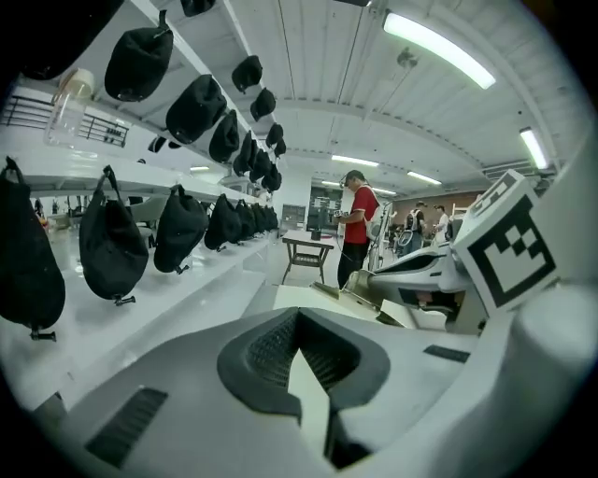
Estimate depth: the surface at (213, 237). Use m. 0.56 m
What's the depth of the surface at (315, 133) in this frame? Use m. 2.80 m
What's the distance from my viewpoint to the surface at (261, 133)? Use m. 1.40 m
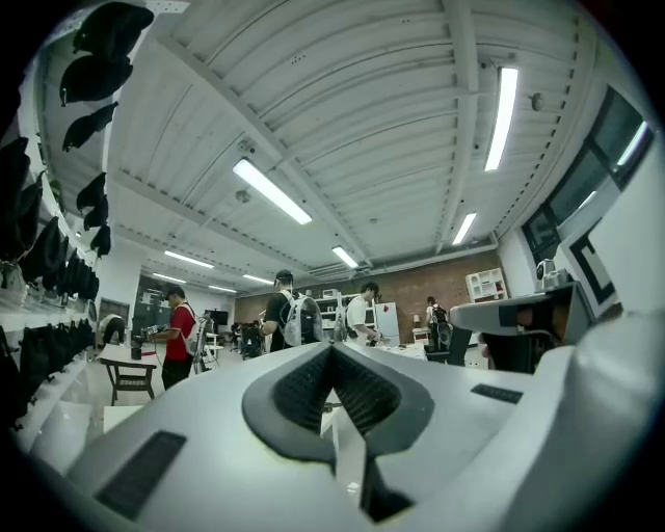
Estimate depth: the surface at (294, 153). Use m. 1.36 m
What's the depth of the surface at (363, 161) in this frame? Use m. 1.71 m
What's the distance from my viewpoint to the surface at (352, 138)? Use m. 1.41 m
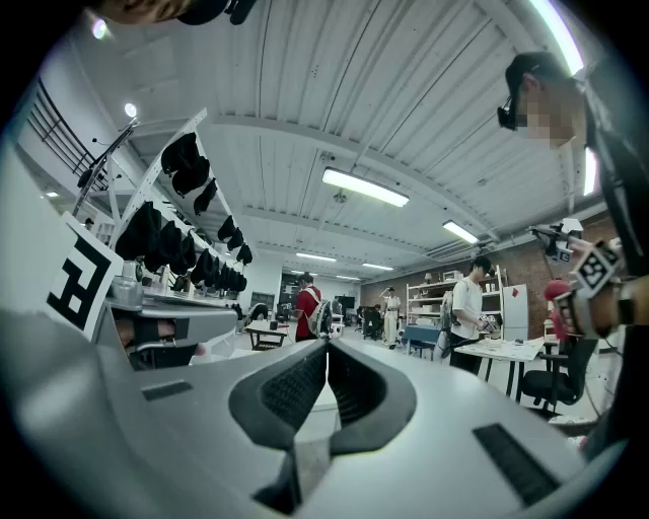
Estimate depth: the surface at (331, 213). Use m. 3.03 m
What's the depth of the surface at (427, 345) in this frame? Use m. 2.37 m
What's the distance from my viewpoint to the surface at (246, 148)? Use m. 1.60 m
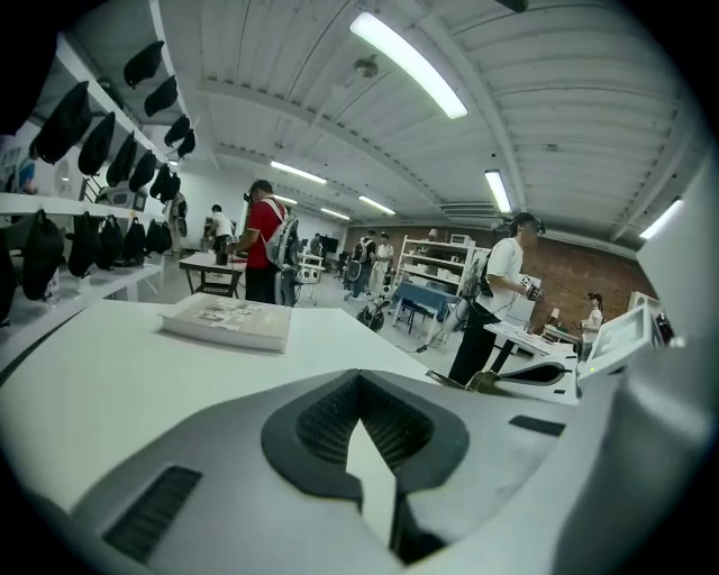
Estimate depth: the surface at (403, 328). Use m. 2.84 m
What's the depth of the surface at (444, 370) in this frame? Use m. 1.79 m
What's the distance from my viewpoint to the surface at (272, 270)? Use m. 1.37 m
